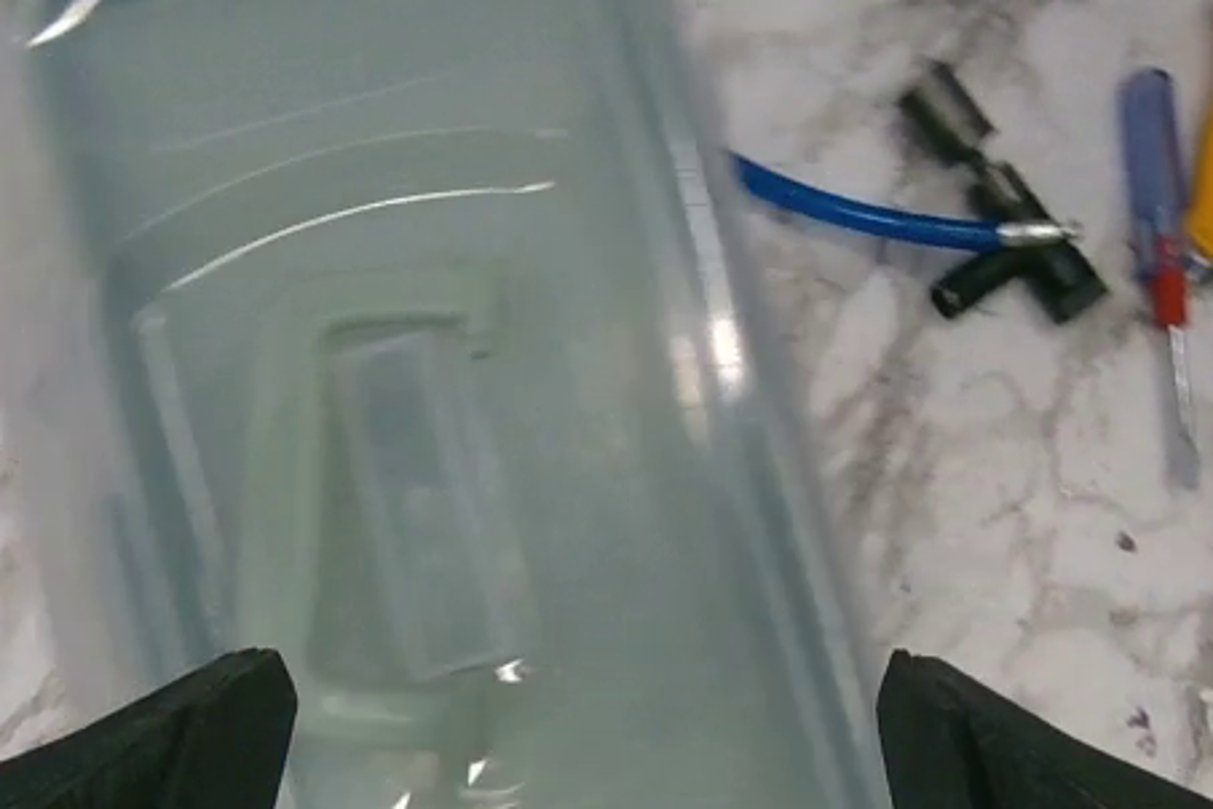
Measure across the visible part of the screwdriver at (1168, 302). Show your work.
Physical size ≈ 19.0 cm
Edges: (1145, 70), (1187, 486)
Size in the image = sqrt((1187 - 1145)^2 + (486 - 70)^2) = 418 px
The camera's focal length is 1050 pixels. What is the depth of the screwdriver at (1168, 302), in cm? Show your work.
Distance = focal length * physical size / size in the image = 1050 * 19.0 / 418 = 47.7 cm
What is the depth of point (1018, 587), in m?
0.468
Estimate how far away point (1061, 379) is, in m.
0.477
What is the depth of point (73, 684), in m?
0.452
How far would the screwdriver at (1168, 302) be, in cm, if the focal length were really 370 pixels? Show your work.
Distance = focal length * physical size / size in the image = 370 * 19.0 / 418 = 16.8 cm
